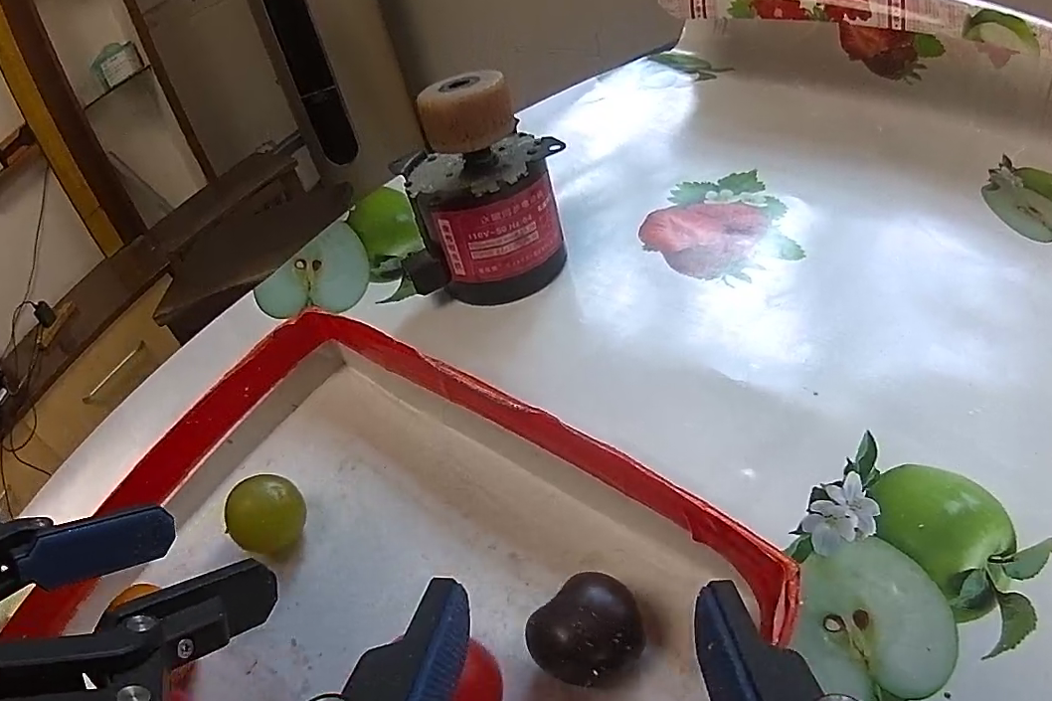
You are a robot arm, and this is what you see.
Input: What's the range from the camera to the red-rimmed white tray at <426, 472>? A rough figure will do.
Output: 20 cm.
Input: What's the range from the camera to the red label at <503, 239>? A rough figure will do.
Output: 23 cm.
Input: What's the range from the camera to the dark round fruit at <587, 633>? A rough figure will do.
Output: 13 cm.
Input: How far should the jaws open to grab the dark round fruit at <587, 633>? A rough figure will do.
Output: 3 cm.
